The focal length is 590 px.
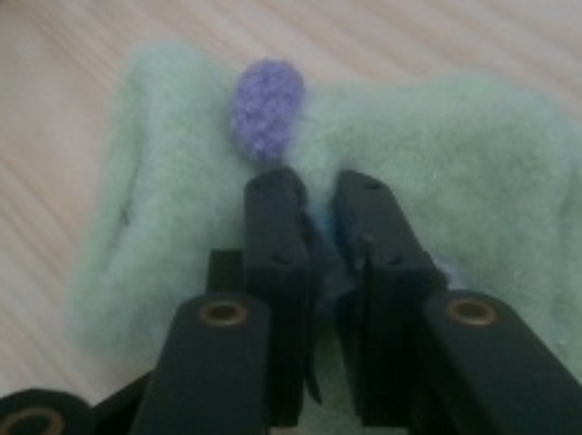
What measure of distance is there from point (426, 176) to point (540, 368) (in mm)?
53

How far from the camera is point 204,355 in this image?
0.064 meters

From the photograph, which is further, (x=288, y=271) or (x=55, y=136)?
(x=55, y=136)

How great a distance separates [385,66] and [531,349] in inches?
3.51

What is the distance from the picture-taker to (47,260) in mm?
128

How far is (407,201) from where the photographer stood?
0.110 m

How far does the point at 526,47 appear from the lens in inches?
5.56

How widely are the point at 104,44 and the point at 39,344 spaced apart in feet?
0.238

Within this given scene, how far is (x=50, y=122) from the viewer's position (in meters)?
0.136

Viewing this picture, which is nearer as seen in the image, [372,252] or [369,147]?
[372,252]

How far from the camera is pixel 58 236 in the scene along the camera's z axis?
0.129 meters

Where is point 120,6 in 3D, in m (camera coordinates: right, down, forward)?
(-0.043, -0.054, 0.144)

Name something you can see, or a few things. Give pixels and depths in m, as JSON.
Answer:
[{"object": "purple knob", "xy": [266, 104], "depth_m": 0.112}]

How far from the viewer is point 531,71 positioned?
139mm

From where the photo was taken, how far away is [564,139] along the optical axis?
0.131 m

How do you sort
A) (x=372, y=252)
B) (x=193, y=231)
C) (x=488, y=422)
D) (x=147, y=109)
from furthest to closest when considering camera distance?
1. (x=147, y=109)
2. (x=193, y=231)
3. (x=372, y=252)
4. (x=488, y=422)

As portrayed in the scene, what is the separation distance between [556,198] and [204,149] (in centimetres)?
7.3

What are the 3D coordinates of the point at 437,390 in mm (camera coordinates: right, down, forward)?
(16, 19, 68)
